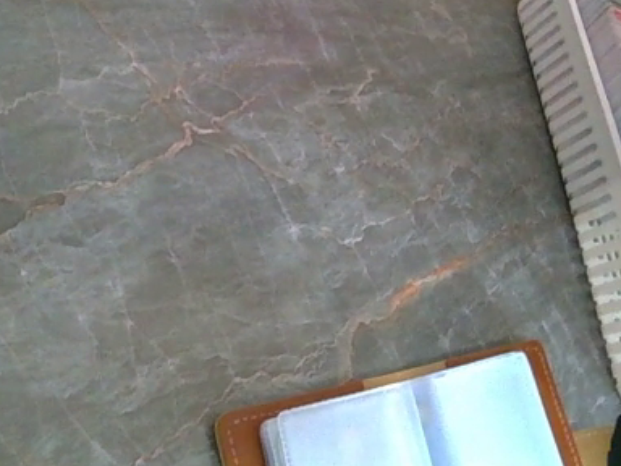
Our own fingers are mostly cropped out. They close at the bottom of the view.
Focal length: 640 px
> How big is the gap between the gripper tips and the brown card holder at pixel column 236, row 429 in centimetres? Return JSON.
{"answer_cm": 10.4}
